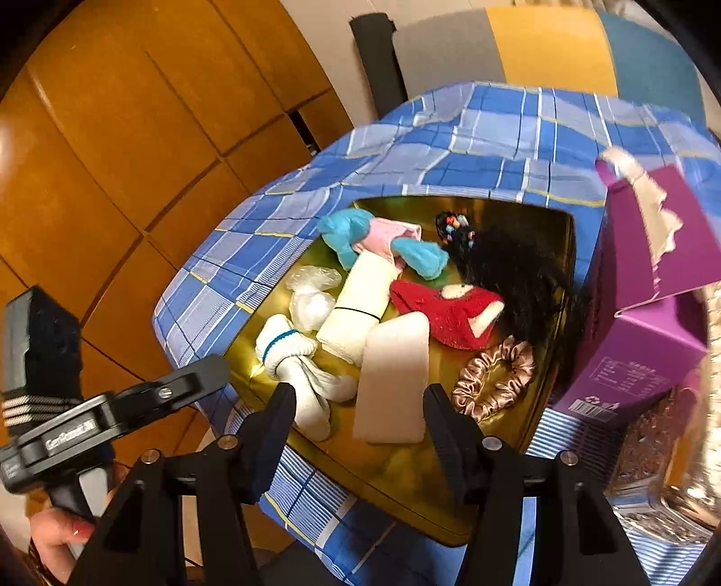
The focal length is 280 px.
From the viewpoint of this photo, the white socks @ (293, 361) are 0.24 m away.
The distance from the camera to the black wig @ (509, 266) comes out to 0.18 m.
The estimated depth of the white sponge block @ (394, 374) from the camera is 0.20 m.
The camera depth at the gold tray @ (406, 473) is 0.18 m.
The estimated distance from the black wig @ (509, 266) to the red sock @ (451, 311) is 0.06 m.
The image puts the satin scrunchie @ (496, 379) at a depth of 0.18 m.
